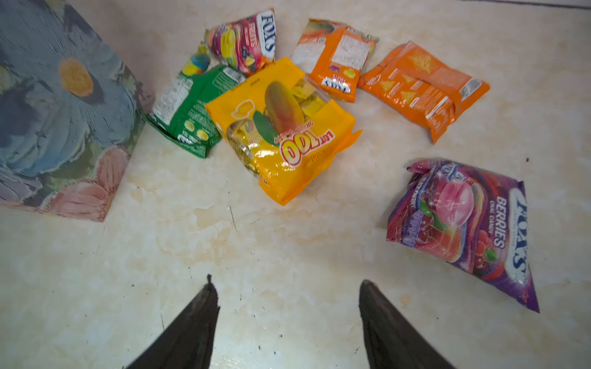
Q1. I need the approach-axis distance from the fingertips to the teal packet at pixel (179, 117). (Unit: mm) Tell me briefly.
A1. 251 millimeters in the pointing direction.

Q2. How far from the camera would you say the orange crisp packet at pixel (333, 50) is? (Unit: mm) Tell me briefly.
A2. 328 millimeters, roughly.

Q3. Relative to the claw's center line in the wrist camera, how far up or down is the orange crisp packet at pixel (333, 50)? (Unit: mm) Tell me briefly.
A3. Jog 105 millimeters up.

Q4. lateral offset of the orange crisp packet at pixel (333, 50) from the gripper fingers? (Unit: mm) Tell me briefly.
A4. 79 millimeters right, roughly.

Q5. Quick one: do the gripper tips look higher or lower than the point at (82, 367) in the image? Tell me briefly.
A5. The gripper tips are higher in the image.

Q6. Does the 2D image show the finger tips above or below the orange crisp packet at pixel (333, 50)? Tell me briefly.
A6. In the 2D image, the finger tips are below the orange crisp packet at pixel (333, 50).

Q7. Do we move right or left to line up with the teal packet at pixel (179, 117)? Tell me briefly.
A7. Left for the teal packet at pixel (179, 117).

